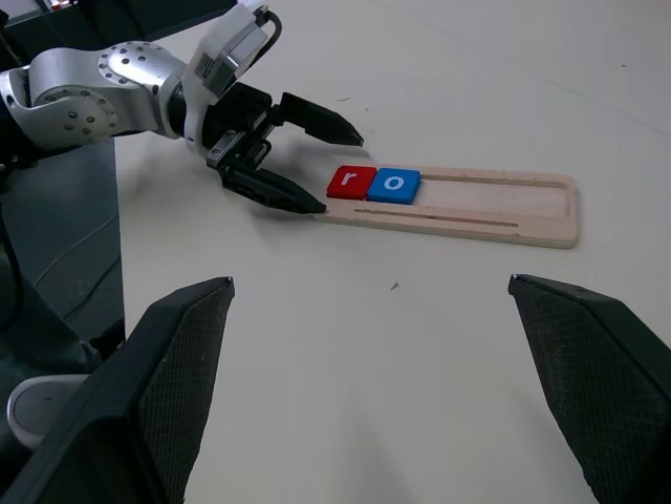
From the lens, point (417, 24) is about 47.7 centimetres away.
Comparing point (159, 230) and point (433, 229), the more distant object is point (159, 230).
Depth-wise, of point (563, 168) and point (187, 460), the nearer is point (187, 460).
The depth at point (513, 217) is 25.3 centimetres.
The 3D distance between point (563, 168) and point (91, 380) comes to 30.0 centimetres.
The distance from the camera to point (91, 380) is 5.9 centimetres.
